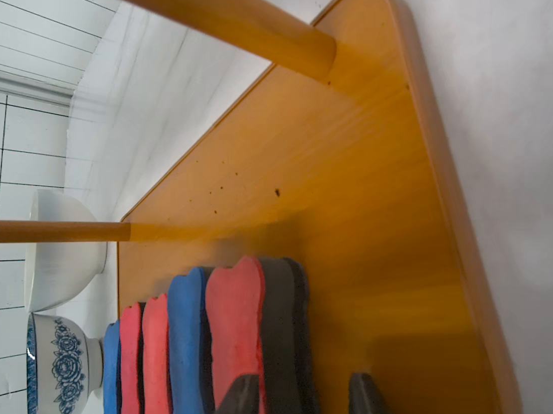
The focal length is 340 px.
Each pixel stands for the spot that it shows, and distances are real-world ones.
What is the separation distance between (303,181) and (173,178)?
13.1 cm

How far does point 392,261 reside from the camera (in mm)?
96

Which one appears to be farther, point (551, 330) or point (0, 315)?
point (0, 315)

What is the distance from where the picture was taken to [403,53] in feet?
0.320

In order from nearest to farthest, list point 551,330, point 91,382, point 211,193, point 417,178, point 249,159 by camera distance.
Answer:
point 551,330
point 417,178
point 249,159
point 211,193
point 91,382

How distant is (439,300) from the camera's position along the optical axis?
0.086 metres

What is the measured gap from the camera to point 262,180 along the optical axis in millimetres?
150

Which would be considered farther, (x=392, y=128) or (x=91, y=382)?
(x=91, y=382)

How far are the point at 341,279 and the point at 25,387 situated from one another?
0.814 m

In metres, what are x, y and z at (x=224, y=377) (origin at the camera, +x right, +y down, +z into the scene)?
(-0.017, 0.055, 0.120)

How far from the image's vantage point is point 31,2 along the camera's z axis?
47.5 cm

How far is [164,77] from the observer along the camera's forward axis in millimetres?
290

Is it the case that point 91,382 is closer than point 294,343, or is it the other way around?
point 294,343

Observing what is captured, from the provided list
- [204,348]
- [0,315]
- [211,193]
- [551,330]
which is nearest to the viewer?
[551,330]

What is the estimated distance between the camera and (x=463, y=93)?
89mm

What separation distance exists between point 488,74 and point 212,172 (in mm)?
139

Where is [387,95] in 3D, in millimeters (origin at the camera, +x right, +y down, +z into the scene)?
(34, -32, 101)

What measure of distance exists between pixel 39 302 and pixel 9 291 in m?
0.429

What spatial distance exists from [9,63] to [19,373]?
20.99 inches

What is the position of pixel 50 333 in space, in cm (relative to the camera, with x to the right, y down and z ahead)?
(-21.3, 11.1, 34.1)

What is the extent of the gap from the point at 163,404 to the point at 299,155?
0.123 meters

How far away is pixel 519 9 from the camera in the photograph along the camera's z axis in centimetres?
7.9

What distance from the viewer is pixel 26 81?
27.45 inches
